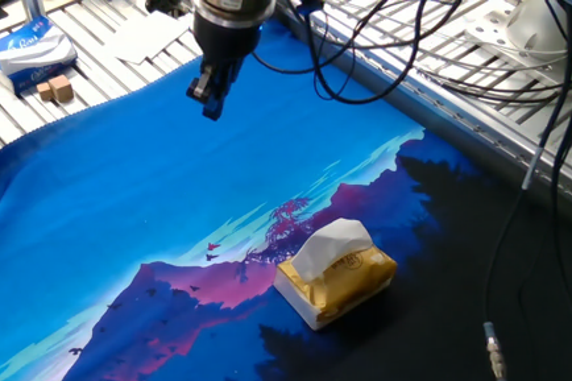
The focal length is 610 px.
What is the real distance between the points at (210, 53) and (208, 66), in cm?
1.8
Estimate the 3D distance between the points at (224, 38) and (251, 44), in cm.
3.3
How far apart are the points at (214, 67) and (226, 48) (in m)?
0.028
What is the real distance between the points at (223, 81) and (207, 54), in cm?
5.2
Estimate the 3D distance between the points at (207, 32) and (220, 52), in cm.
2.5
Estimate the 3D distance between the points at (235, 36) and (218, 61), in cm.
4.0
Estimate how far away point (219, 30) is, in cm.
62.8
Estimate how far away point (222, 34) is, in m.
0.631
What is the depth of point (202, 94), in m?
0.672
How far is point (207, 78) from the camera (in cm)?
67.4
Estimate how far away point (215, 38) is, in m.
0.637
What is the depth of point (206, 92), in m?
0.670
